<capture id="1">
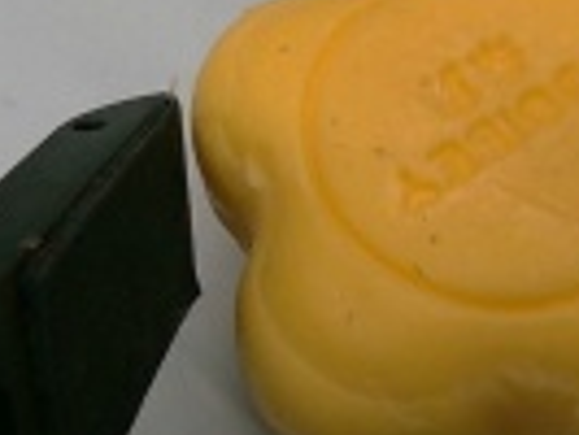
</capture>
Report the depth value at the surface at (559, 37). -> 8.7 centimetres
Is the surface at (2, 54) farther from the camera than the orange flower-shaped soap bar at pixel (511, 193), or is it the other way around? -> the surface at (2, 54)
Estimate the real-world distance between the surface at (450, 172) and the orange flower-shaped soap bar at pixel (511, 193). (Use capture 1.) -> 0.6 centimetres
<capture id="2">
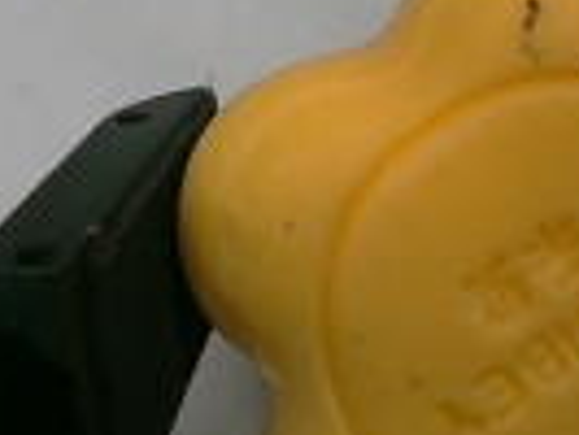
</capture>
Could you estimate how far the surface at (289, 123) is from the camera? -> 7.2 centimetres
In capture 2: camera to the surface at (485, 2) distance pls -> 6.4 centimetres
